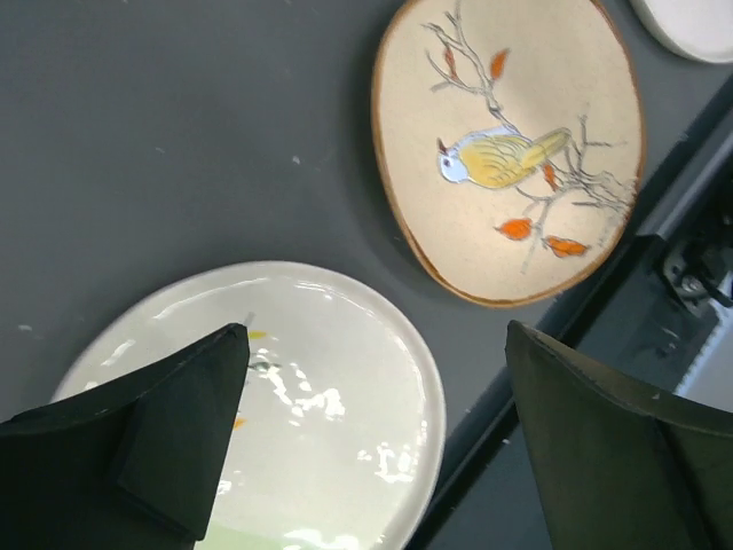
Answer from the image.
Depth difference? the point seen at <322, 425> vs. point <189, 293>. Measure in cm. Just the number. 3.8
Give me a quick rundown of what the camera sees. Two plates lie on a dark grey surface: a glossy white one at the lower left, partly behind a gripper finger, and a beige one with a brown rim and a painted bird at the upper right. Part of another white item shows in the top right corner. Two dark gripper fingers reach in from the bottom corners.
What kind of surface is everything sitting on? a dark grey, flat surface
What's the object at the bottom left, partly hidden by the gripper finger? a glossy white plate
